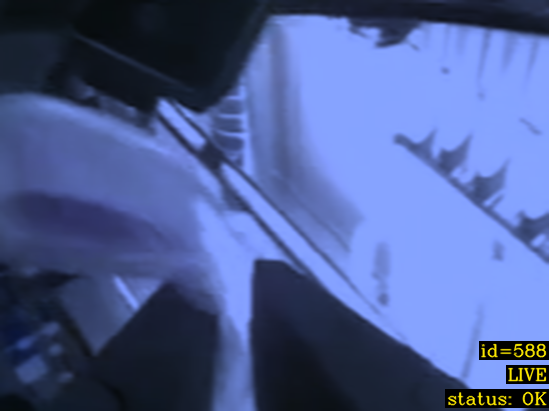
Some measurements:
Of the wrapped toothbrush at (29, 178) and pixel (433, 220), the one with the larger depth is pixel (433, 220).
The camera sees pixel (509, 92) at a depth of 240 cm.
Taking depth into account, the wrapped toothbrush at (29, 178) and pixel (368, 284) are 354 cm apart.
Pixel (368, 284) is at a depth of 360 cm.
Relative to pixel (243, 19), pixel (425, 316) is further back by 320 cm.
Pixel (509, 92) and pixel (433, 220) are 77 cm apart.
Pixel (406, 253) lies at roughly 330 cm from the camera.
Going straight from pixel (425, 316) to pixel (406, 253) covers 27 cm.
